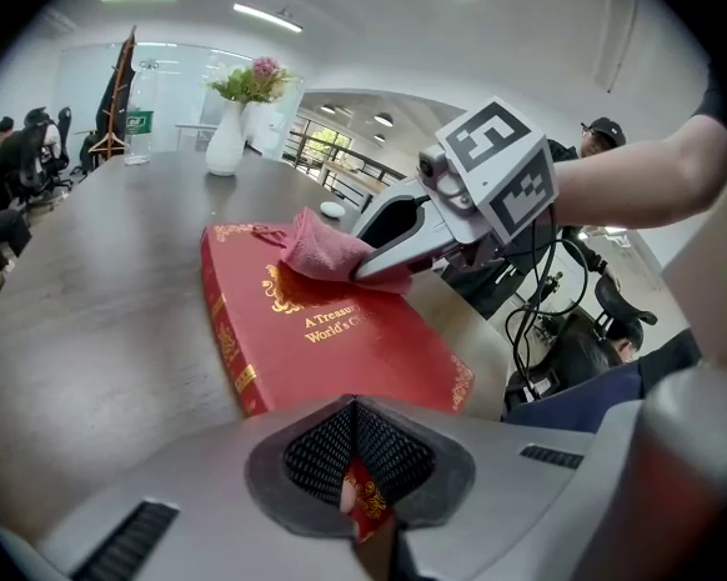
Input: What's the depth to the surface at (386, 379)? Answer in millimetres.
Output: 127 mm
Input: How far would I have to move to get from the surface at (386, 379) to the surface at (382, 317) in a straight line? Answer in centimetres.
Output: 6.3 cm
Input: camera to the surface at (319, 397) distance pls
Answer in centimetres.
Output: 9.8 cm
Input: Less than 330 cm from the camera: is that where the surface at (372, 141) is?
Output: no
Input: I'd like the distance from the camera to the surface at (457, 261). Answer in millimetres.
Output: 198 mm
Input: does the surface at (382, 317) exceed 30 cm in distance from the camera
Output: no
